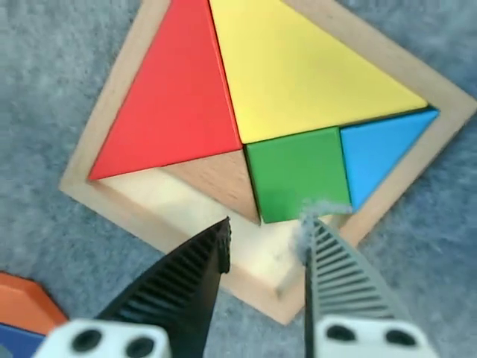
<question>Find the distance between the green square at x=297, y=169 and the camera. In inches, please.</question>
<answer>5.2 in.</answer>
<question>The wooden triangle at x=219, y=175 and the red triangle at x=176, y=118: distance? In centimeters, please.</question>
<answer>2.8 cm.</answer>
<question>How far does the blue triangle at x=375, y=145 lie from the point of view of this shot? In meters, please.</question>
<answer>0.127 m.</answer>
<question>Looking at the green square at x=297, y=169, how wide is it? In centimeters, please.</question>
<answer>3.6 cm.</answer>
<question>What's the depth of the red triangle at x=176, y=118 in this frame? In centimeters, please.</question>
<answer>13.3 cm.</answer>
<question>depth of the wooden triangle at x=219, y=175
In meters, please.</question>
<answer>0.138 m.</answer>
